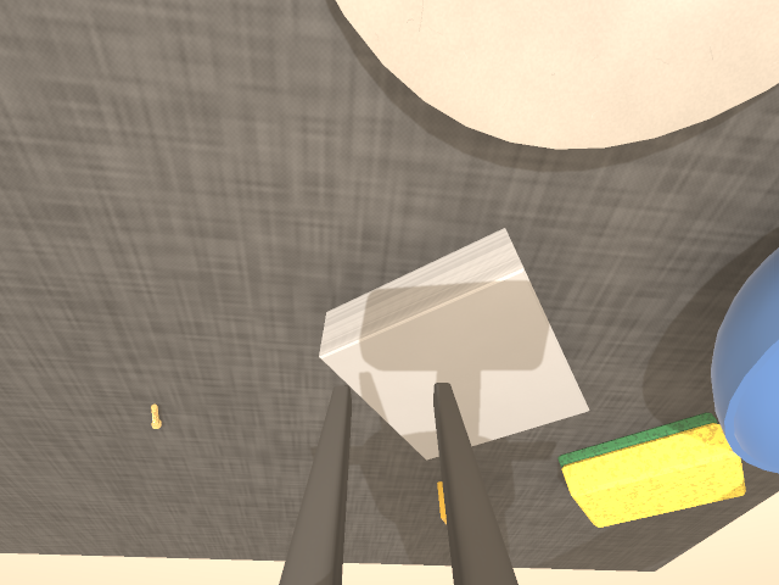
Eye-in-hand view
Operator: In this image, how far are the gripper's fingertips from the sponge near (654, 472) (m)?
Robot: That's about 0.183 meters.
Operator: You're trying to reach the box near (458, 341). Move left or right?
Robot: From what I can see, right.
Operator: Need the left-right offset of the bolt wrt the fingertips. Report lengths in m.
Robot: It comes to 0.125 meters to the left.
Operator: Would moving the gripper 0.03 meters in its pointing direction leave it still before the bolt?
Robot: Yes
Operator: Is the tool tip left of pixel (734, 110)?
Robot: Yes
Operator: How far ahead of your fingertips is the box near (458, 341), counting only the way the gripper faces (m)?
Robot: Roughly 0.026 meters ahead of the tips.
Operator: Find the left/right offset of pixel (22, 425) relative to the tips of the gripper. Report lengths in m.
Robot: Probably 0.205 meters to the left.
